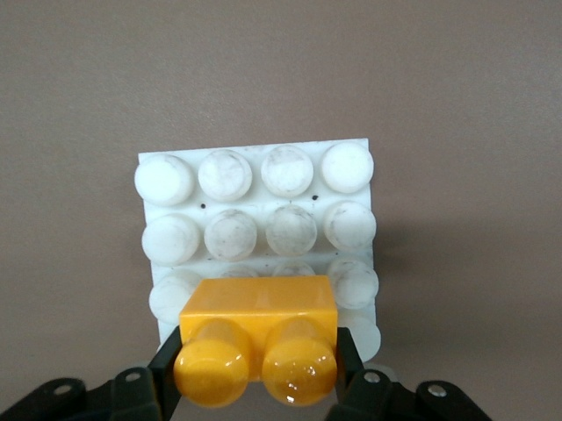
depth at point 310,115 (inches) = 7.6
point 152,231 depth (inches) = 6.9
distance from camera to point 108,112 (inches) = 7.4
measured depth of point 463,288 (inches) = 8.2
